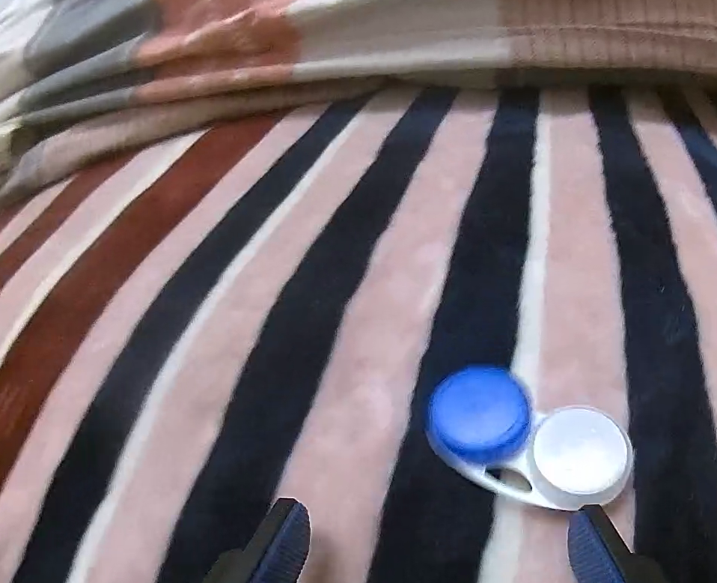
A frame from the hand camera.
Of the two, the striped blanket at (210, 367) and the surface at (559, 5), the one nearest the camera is the striped blanket at (210, 367).
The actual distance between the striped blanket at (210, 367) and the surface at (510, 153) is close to 20.6cm.
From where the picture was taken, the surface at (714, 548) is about 8.5cm away.
